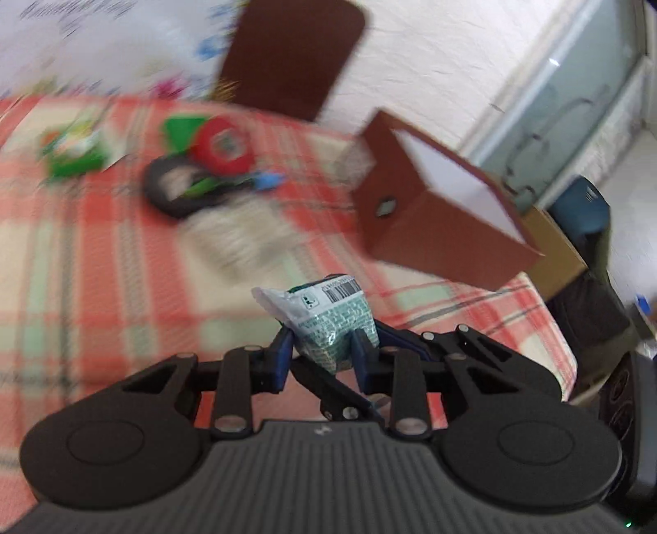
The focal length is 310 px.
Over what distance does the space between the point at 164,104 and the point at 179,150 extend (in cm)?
11.2

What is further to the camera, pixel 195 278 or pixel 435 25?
pixel 435 25

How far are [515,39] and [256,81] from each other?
24.93 inches

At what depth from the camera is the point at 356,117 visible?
54.9 centimetres

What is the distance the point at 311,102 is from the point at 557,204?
145.1 centimetres

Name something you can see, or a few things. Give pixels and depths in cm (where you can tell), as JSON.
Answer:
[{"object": "red tape roll", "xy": [223, 143], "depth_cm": 27.6}, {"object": "green carton", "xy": [74, 151], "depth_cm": 18.0}, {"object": "brown box", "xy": [435, 214], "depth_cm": 27.0}, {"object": "small green-and-white packet", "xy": [335, 324], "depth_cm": 13.3}, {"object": "checked tablecloth", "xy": [102, 255], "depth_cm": 16.8}, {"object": "black ring", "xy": [172, 189]}]

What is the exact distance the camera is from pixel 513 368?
135mm

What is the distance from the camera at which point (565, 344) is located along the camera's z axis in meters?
0.440

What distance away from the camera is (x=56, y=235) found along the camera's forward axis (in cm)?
15.5

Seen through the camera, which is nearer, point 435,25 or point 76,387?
point 76,387

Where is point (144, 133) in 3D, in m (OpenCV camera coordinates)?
(-0.186, -0.139, 0.265)

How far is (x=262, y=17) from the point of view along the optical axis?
0.313 meters

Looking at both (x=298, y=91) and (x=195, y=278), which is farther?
(x=298, y=91)

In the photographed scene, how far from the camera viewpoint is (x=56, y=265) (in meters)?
0.144

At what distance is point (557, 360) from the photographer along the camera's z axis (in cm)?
38.5

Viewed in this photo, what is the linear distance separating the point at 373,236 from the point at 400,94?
1.331 feet

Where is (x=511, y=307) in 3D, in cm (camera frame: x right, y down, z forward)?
(30.4, 6.8, 41.4)

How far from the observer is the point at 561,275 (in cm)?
100.6
